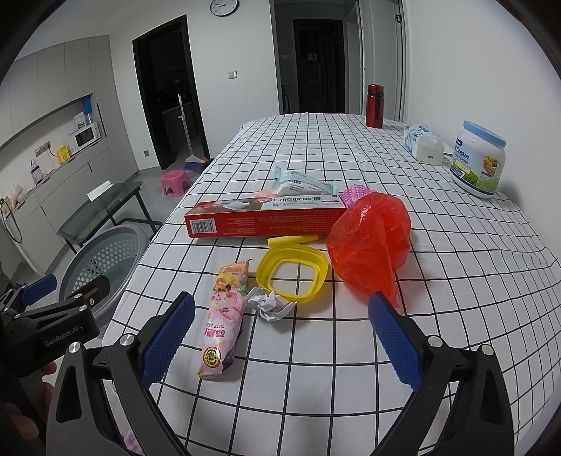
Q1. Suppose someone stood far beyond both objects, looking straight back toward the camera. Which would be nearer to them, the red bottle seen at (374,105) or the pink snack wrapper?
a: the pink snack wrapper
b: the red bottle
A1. b

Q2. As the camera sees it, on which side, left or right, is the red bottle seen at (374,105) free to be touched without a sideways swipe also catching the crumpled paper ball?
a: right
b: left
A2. a

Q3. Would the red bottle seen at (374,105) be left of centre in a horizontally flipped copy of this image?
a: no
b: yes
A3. b

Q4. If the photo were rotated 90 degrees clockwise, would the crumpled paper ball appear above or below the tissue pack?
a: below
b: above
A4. b

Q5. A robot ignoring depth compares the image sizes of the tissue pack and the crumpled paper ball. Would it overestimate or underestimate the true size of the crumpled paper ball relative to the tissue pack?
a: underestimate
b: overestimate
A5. b

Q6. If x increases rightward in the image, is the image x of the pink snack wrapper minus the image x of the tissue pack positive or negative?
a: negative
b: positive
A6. a

